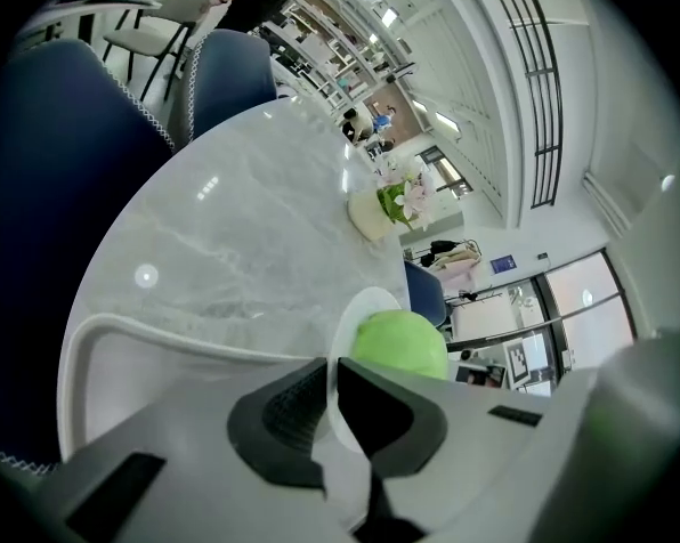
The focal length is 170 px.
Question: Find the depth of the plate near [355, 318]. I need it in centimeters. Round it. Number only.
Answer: 13

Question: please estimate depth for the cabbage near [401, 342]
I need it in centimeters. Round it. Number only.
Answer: 12

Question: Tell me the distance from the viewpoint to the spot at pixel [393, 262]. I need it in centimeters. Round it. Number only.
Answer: 56

